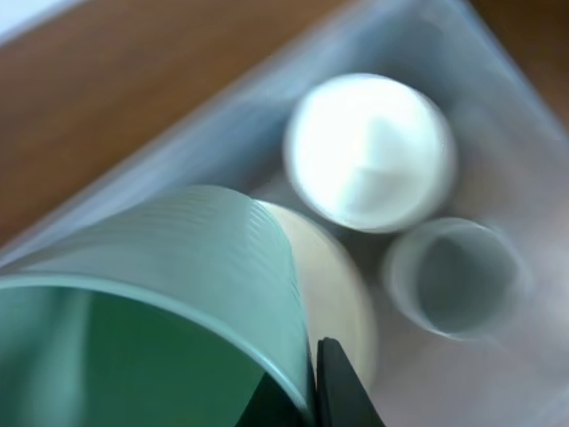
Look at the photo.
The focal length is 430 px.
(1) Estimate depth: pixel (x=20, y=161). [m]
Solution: ~0.41 meters
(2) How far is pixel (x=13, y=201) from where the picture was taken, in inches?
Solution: ~16 inches
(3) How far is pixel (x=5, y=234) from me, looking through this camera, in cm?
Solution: ~40 centimeters
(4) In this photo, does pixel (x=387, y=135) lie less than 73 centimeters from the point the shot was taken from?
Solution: yes
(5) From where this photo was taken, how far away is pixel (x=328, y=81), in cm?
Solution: ~34 centimeters
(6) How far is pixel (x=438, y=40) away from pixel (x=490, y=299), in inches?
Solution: ~7 inches
